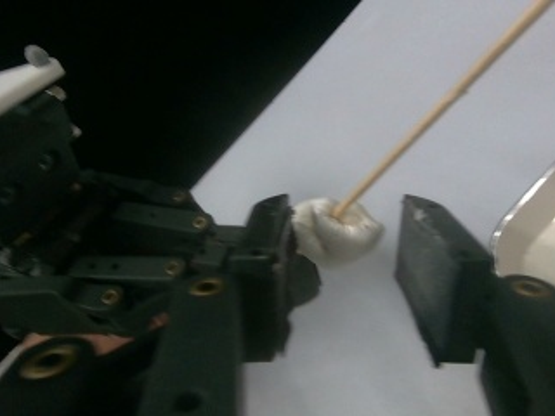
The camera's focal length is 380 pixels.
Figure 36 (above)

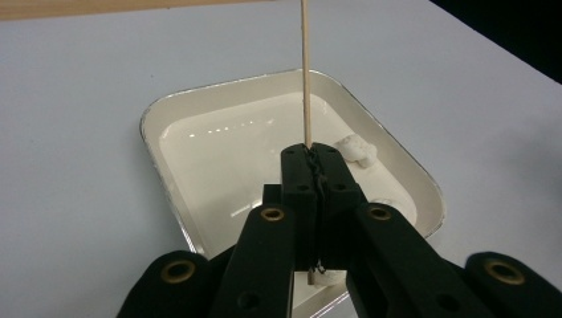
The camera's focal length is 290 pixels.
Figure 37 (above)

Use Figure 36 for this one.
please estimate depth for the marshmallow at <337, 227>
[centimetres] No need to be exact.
12 cm
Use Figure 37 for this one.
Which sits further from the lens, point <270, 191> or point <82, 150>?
point <82, 150>
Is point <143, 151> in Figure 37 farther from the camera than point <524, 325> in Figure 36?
yes
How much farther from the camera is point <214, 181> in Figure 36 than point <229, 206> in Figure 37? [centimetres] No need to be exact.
28 cm
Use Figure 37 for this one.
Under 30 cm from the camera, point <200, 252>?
yes
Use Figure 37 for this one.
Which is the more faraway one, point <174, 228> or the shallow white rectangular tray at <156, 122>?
the shallow white rectangular tray at <156, 122>
